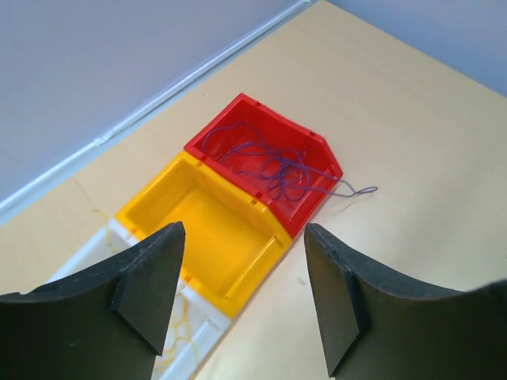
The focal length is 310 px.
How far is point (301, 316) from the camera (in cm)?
37.9
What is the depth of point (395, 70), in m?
0.538
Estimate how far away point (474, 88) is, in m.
0.511
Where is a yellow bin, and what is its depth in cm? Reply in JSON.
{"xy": [236, 241], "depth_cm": 42.3}
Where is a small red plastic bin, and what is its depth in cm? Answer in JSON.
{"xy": [245, 119], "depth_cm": 45.6}
